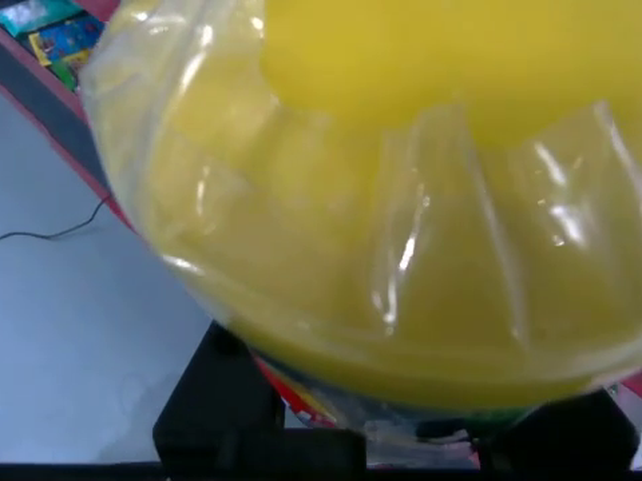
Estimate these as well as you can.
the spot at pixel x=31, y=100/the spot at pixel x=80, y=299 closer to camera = spot at pixel x=80, y=299
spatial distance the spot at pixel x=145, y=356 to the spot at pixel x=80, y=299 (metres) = 0.29
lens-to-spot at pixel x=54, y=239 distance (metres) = 1.46
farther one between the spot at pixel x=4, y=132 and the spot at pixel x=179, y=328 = spot at pixel x=4, y=132
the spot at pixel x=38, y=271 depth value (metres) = 1.40
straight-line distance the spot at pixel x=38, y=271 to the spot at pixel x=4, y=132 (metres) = 0.66
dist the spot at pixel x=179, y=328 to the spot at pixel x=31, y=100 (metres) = 1.06
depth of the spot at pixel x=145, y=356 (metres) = 1.24
